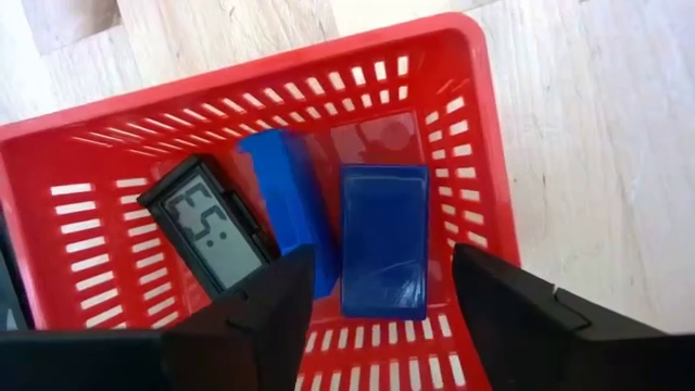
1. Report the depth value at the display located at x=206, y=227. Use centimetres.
It's about 15.8 centimetres away.
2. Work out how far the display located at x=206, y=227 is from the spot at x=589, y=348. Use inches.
Roughly 5.7 inches.
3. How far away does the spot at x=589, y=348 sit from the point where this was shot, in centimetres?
Roughly 5.2 centimetres.
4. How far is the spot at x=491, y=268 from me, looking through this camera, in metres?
I'd say 0.082 metres.
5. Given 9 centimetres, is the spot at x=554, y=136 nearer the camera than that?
No.
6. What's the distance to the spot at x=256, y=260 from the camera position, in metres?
It's roughly 0.157 metres from the lens.
